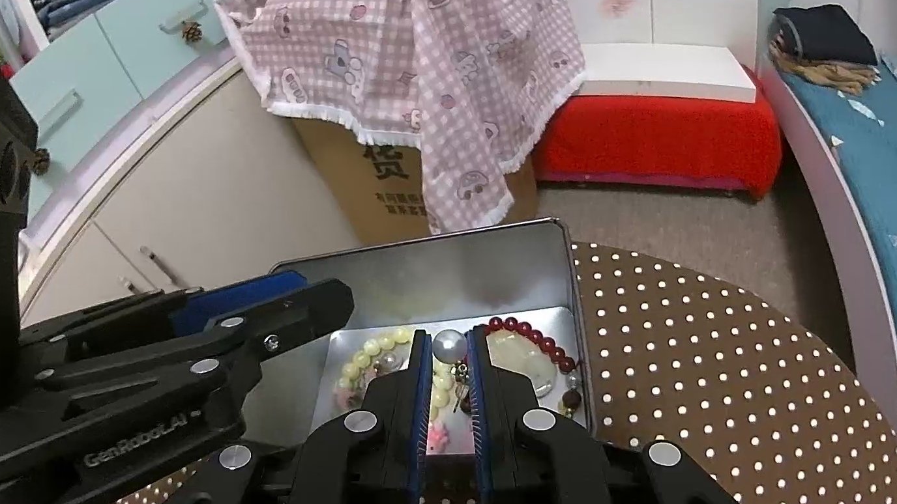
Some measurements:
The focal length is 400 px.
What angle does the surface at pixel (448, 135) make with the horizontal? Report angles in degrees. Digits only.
83
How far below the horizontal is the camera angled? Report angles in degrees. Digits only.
45
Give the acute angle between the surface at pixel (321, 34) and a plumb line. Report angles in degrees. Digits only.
3
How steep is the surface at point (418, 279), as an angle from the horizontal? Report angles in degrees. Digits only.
88
